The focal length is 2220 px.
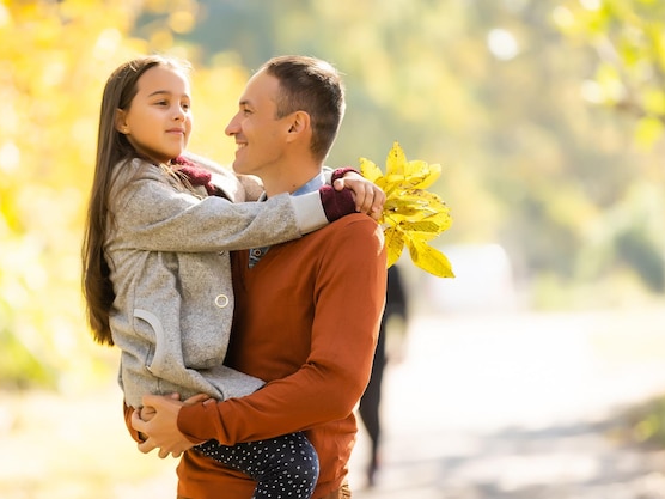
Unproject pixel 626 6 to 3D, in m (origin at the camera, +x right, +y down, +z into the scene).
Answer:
(2.36, -1.95, 17.87)

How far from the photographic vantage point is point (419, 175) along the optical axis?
5.93 metres

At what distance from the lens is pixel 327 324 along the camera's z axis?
5.31m

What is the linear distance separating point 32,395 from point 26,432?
3.11 m

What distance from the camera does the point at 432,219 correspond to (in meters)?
5.88

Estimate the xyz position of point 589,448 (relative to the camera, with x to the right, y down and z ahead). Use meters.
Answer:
(2.55, 1.98, 22.10)

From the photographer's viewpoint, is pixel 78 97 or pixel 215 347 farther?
pixel 78 97

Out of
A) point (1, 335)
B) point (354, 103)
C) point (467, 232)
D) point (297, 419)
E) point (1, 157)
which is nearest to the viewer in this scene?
point (297, 419)

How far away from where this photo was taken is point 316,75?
19.5ft

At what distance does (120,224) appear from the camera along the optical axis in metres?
5.77

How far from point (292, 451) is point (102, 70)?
1397 centimetres

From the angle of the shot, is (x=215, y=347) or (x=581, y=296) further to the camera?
(x=581, y=296)

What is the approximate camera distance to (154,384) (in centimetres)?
556

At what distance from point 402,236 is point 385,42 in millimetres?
60291

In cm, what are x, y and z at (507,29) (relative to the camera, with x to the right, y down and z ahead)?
(581, -730, 7363)

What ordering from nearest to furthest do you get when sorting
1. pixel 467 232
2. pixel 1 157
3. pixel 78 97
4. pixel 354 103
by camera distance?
pixel 1 157, pixel 78 97, pixel 354 103, pixel 467 232

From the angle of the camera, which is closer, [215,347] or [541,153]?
[215,347]

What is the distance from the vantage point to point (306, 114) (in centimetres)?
590

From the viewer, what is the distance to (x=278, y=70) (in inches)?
232

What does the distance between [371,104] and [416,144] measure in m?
3.77

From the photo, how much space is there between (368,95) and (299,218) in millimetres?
60760

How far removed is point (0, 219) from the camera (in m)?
16.4

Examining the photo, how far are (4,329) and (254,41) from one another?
4068 cm
